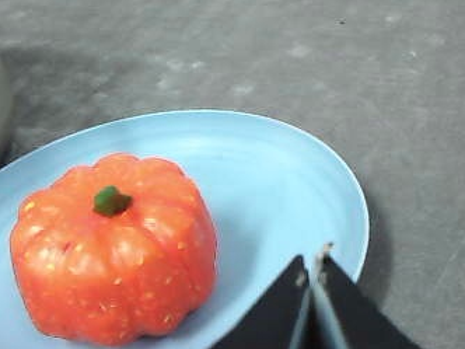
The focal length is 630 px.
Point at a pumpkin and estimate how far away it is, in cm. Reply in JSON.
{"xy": [112, 245], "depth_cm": 23.2}
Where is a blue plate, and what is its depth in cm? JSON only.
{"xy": [280, 194], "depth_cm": 32.5}
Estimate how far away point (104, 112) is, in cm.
42.1
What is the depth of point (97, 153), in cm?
35.1
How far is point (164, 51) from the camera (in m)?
0.490
